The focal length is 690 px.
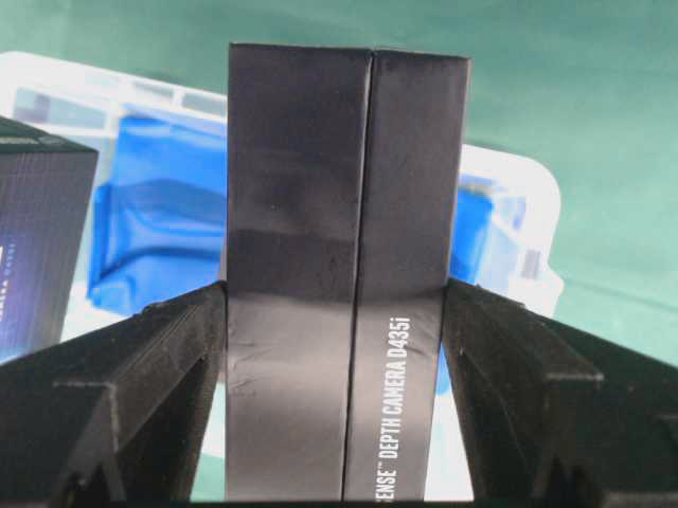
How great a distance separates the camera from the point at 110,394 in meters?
0.09

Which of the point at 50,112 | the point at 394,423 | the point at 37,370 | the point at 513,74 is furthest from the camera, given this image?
the point at 513,74

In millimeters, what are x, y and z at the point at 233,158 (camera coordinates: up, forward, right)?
(21, 133, -20)

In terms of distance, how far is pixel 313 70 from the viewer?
0.13 metres

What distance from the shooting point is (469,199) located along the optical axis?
1.525ft

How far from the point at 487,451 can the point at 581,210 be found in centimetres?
40.4

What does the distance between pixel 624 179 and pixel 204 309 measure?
0.42 metres

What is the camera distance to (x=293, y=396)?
0.494 ft

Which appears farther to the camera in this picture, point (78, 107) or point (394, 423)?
point (78, 107)

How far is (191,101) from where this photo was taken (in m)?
0.34

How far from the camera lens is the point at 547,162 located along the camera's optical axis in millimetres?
489

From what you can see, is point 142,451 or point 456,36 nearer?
point 142,451

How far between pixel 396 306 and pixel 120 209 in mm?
402

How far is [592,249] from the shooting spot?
49.3cm

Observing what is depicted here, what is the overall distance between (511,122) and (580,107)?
0.156 ft

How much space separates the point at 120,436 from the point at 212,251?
0.43 meters

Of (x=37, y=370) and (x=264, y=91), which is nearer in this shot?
(x=37, y=370)

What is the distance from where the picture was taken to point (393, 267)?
0.14m

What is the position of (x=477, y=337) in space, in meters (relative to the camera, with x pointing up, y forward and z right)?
(-0.013, 0.122, 0.025)

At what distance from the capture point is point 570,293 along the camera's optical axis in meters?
0.50

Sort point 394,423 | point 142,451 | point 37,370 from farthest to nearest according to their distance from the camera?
point 394,423 > point 142,451 > point 37,370

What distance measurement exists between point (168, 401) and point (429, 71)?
0.08 m

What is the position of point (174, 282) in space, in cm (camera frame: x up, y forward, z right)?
(-1.3, 51.7, -12.0)
